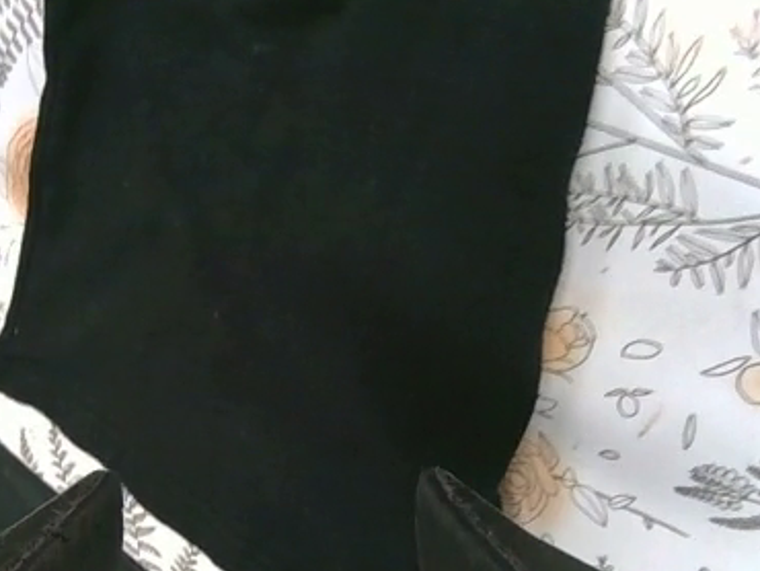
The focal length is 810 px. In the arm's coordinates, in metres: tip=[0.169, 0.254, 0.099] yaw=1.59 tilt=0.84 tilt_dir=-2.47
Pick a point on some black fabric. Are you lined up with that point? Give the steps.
Black fabric: at (313, 120)
Going straight down, the gripper lands at: (442, 398)
Gap right in the picture ~ -0.040 m
Gap up in the picture ~ 0.072 m
Picture right, in the arm's axes = (cos(yaw), sin(yaw)) = (cos(1.59), sin(1.59)) = (-0.019, 1.000)
Picture up, in the arm's axes = (-sin(yaw), cos(yaw)) = (-1.000, -0.019)
Move = gap right * picture right + gap up * picture up = -0.040 * (-0.019, 1.000) + 0.072 * (-1.000, -0.019) = (-0.071, -0.041) m
Goal = tip + move = (0.169, 0.254) + (-0.071, -0.041) = (0.098, 0.213) m
Length of the move = sqrt((-0.071)**2 + (-0.041)**2) = 0.082 m
Lined up (within 0.02 m)? 0.082 >= 0.02, so no
